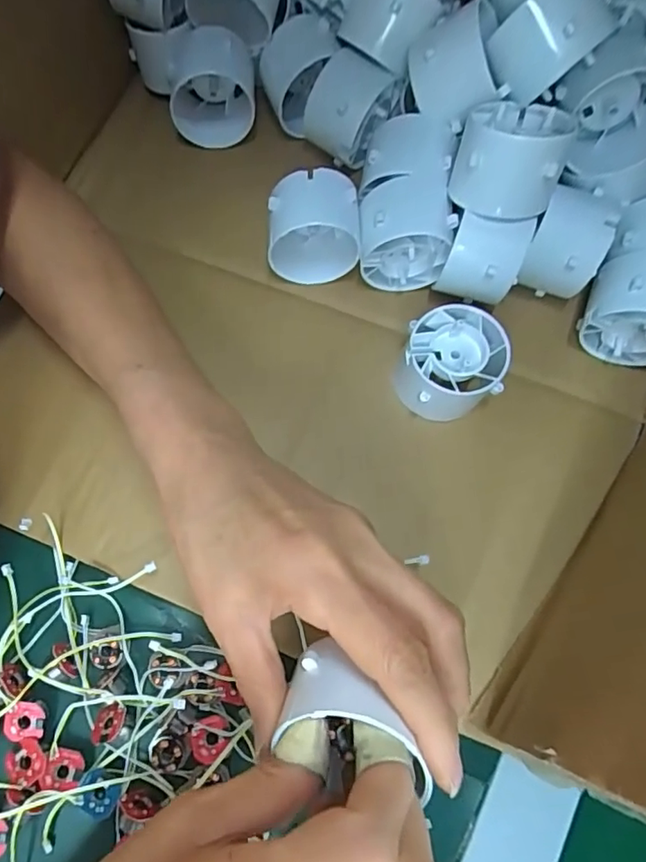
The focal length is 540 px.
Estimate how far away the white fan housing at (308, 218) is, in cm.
29.6
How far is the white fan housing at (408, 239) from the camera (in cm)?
28.9
